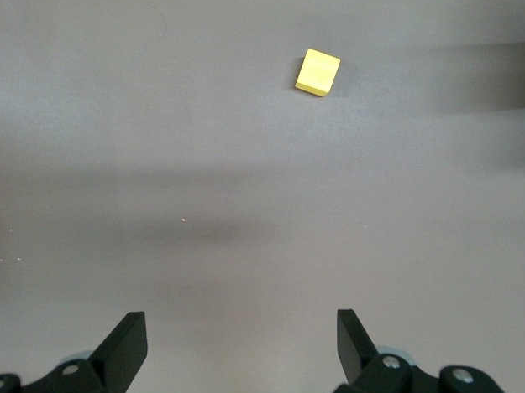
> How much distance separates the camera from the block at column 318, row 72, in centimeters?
45.8 centimeters.
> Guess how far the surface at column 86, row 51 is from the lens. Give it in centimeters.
51.0 centimeters.
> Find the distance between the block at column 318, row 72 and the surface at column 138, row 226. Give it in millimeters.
385 millimeters.
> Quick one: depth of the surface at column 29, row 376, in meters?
0.621 meters.
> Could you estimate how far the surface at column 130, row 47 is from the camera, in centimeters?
50.7 centimeters.
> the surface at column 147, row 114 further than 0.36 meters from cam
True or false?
True.
